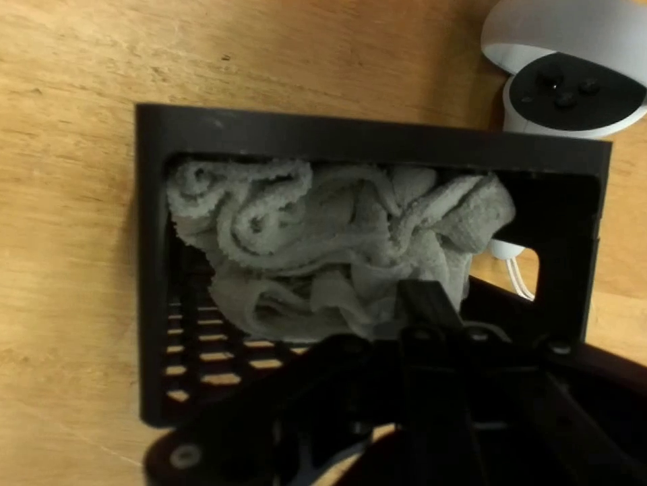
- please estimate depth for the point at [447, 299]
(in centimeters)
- Roughly 15.1 centimeters.
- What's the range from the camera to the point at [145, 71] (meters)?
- About 0.229 meters.
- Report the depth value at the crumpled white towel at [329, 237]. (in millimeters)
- Looks like 173 millimeters.
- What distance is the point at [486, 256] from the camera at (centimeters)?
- 29.2 centimeters or so.
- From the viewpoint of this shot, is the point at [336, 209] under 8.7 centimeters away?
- No.
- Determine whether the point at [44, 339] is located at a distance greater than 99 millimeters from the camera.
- Yes.
